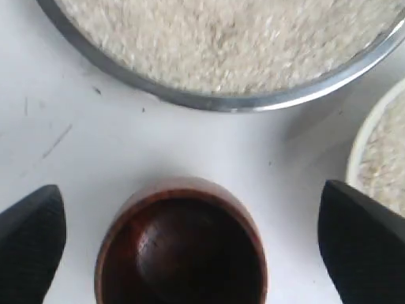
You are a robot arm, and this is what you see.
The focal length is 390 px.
The spot at pixel 56,223 appears at a camera distance of 10.6 cm.
The bowl seen at 356,145 appears at a camera distance of 17.8 cm.
The empty cup seen at 180,264 appears at a camera distance of 20.0 cm.
The plate seen at 194,98 appears at a camera distance of 19.1 cm.
The spot at pixel 385,217 appears at a camera distance of 9.1 cm.
The spot at pixel 317,260 appears at a camera distance of 22.8 cm.
The empty cup seen at 180,264 and the plate seen at 194,98 sit about 8.3 cm from each other.
